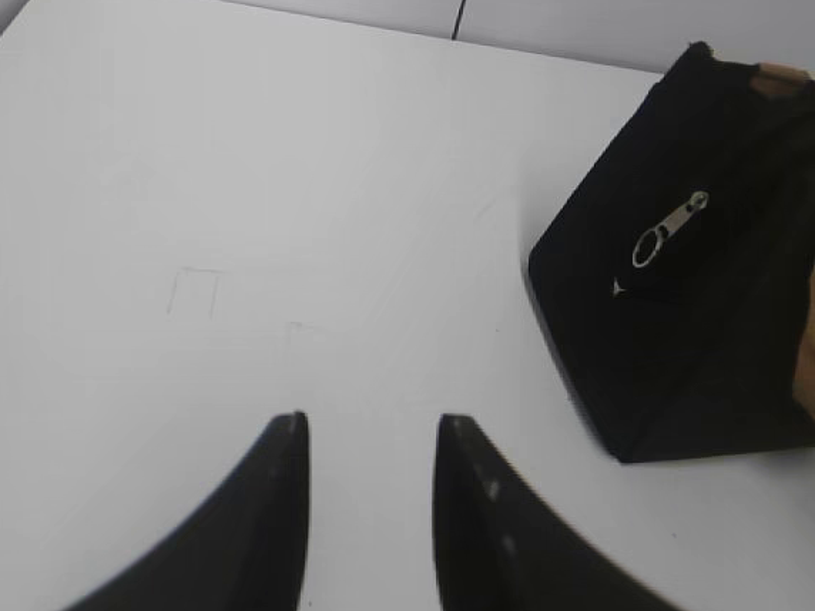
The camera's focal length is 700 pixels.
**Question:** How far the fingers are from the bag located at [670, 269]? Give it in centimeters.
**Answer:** 28.5 centimeters

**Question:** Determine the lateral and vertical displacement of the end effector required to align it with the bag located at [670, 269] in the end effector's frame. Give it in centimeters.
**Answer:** 15.3 centimeters to the right, 4.8 centimeters down

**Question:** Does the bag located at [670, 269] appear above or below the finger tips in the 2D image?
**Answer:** above

